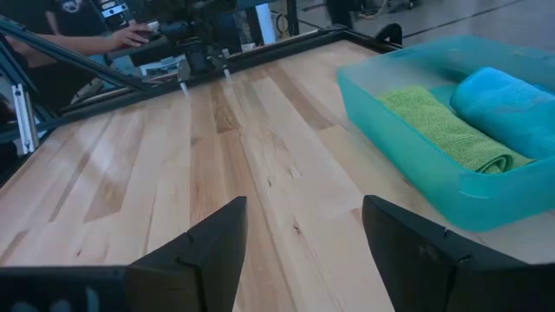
Please say distance from gripper finger tip until the blue towel located at (507, 108). Give it in cm. Tell me briefly.
Distance is 27.7 cm.
How much does the wrist need to advance for the fingertips to be even with the green towel located at (480, 154) in cm? Tell me briefly.
Close to 11.5 cm.
do i go right to grab the green towel located at (480, 154)? Reply YES or NO.
YES
